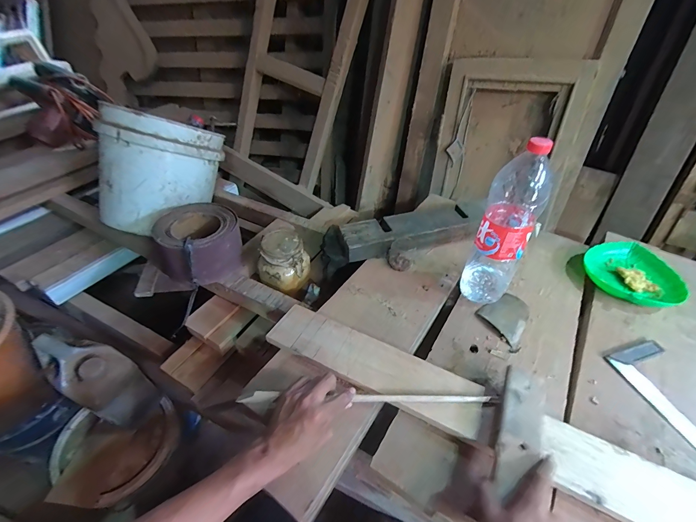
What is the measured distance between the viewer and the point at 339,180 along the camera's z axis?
1324 millimetres

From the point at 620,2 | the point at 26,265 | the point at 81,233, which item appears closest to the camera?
the point at 620,2

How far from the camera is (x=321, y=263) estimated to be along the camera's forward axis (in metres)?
0.838

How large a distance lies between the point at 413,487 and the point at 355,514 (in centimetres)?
69.3

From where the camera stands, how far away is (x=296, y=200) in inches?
53.89

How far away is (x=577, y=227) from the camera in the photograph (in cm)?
101.0

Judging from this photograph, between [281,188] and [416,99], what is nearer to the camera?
[416,99]

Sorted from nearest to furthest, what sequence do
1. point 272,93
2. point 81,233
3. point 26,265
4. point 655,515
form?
point 655,515 → point 26,265 → point 81,233 → point 272,93

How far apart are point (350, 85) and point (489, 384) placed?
3.730ft

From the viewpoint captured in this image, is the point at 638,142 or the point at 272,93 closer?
the point at 638,142

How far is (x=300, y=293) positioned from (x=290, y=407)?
15.33 inches

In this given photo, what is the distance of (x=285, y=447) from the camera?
394 mm

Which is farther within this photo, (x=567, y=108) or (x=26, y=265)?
(x=26, y=265)

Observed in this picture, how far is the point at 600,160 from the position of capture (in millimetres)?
993

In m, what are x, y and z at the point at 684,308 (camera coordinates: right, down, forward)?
(0.686, 0.096, 0.635)

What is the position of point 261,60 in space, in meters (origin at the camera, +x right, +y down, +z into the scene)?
(-0.302, -0.702, 1.091)

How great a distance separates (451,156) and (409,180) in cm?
15.8

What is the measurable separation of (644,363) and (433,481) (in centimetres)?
44.4

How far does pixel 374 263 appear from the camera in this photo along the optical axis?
2.325ft

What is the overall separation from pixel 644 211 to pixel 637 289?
1.269 feet

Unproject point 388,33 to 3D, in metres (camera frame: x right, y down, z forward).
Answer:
(0.115, -0.638, 0.876)

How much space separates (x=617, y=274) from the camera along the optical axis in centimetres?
68.7

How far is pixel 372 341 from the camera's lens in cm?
53.5
